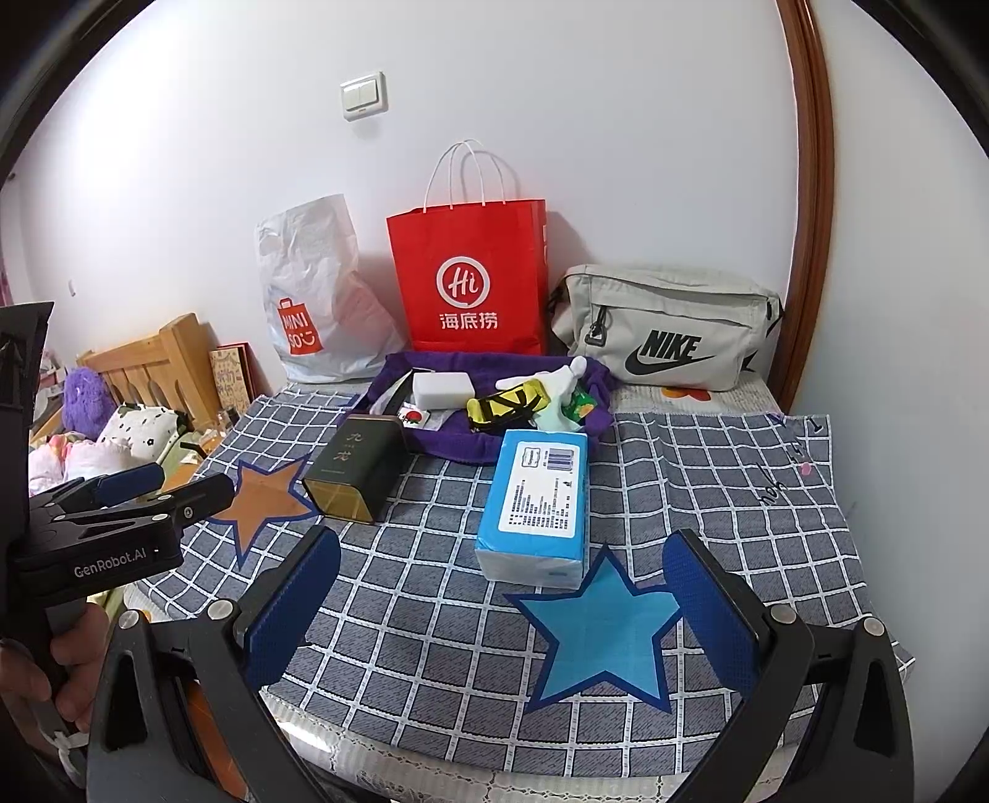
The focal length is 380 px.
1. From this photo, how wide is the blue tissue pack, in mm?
90
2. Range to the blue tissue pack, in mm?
317
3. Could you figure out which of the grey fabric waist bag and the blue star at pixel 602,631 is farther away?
grey fabric waist bag
